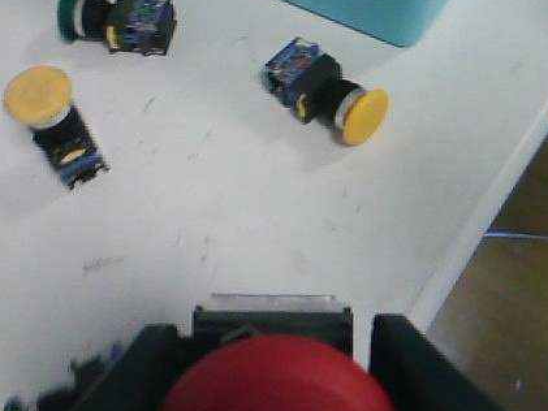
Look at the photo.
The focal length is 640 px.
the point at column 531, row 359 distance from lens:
104.0 centimetres
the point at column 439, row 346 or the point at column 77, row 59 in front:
the point at column 77, row 59
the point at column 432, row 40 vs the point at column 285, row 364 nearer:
the point at column 285, row 364
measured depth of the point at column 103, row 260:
37.9 centimetres
